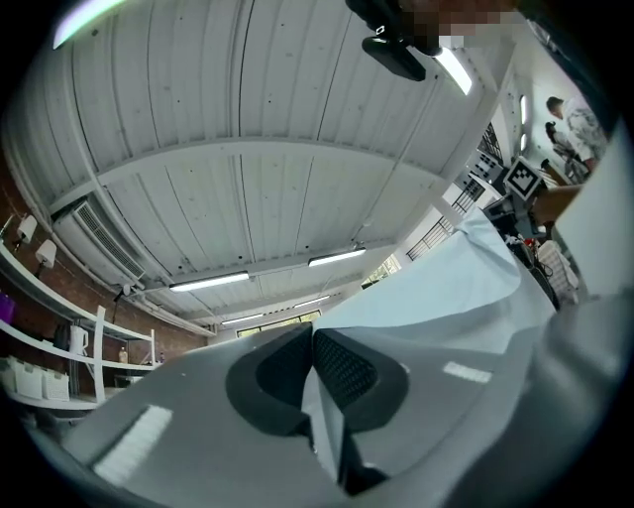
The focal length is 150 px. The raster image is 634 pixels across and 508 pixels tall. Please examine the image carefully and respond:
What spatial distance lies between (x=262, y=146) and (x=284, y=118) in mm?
363

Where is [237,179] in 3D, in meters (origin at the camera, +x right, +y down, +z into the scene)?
(-0.784, -0.735, 1.337)

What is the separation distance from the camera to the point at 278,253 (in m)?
2.59

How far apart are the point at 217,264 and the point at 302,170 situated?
1.97 m

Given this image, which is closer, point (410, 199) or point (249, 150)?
point (249, 150)

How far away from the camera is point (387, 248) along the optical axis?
3.94 m

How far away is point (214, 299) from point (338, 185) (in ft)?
11.87

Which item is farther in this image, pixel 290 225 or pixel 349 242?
pixel 349 242

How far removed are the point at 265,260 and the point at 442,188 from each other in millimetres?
3735

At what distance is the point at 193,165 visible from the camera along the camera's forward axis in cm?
103.8

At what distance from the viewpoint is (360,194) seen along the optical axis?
7.047ft

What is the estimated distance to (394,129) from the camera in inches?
54.91

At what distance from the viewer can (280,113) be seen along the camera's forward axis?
39.29 inches

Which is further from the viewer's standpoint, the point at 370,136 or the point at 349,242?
the point at 349,242

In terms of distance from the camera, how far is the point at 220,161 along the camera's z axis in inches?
44.43

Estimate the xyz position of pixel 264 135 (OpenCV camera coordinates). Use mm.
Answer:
(-449, -1033, 1099)

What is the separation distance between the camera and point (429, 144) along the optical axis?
5.473 ft
